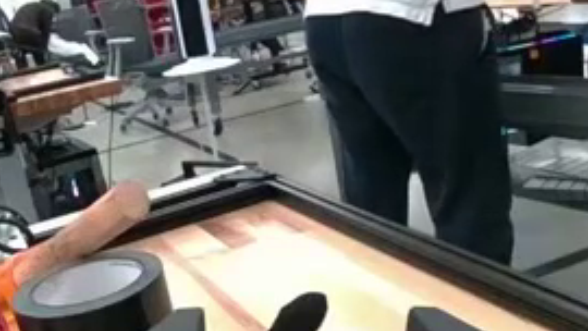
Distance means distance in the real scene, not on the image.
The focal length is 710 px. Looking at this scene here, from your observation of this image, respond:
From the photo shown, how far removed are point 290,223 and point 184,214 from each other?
136 mm

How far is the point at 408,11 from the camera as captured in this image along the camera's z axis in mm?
1162

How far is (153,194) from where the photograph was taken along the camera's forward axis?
34.80 inches

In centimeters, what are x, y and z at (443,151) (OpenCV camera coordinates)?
(25.1, -2.2, 123.0)

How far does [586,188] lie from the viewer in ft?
5.310

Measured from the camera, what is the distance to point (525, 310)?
0.488m

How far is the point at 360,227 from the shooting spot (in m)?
0.676

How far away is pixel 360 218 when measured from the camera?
688mm

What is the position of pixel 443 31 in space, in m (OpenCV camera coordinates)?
(0.235, -0.211, 1.169)

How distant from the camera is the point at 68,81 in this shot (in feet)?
8.068

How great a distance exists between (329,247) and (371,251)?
0.137 ft

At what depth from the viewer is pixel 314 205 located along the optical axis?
2.476 ft

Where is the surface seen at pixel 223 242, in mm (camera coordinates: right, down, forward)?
(-73, 79, 716)

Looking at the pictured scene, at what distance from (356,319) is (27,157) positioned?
2.274m

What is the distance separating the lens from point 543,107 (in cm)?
163.7
